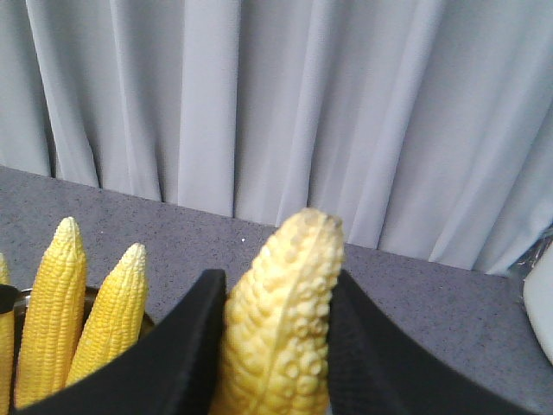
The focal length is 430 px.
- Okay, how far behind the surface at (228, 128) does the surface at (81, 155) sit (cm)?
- 10.1 centimetres
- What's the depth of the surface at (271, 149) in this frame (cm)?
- 67.2 centimetres
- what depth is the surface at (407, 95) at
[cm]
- 55.8 centimetres
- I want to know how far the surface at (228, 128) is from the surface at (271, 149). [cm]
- 7.5 centimetres
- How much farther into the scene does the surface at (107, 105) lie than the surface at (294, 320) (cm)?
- 60.3 centimetres
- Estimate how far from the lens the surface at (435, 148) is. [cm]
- 61.4 centimetres
